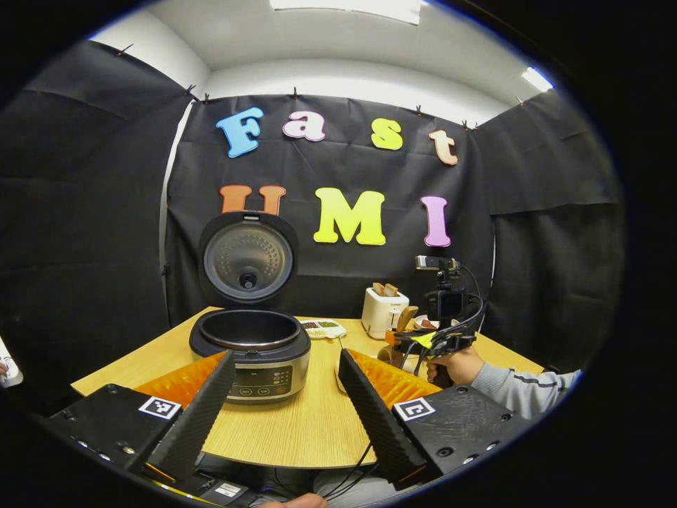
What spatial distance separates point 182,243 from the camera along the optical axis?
88.7 cm

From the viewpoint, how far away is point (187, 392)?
70 mm

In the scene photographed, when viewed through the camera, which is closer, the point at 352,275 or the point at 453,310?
the point at 453,310

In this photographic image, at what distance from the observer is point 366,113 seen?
1032 millimetres

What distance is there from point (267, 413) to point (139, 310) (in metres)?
0.867

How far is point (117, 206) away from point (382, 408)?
107.0 centimetres

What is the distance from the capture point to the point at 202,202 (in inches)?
35.65

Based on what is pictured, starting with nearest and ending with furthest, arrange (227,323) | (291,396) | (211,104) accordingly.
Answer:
(291,396), (227,323), (211,104)

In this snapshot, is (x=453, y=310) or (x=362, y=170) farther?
(x=362, y=170)

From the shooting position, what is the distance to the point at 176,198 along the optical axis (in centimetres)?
86.9

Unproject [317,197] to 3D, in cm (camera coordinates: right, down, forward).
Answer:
(-9.0, -29.7, 100.6)

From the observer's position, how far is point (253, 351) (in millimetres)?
311

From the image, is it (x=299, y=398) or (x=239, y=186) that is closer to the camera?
(x=299, y=398)

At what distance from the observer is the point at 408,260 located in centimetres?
106.7

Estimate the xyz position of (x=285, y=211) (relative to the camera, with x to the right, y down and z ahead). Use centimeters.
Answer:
(-23.7, -22.1, 98.3)

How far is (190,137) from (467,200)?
156.8 centimetres

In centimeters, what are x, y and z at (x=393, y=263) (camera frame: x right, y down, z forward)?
(26.3, 5.1, 105.5)

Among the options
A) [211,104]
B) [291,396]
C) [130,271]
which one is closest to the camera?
[291,396]

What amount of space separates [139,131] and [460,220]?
1.678m

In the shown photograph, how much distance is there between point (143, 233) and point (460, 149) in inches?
68.86

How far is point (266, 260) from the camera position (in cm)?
48.7

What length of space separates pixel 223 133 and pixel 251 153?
234 millimetres

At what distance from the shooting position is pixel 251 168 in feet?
3.145
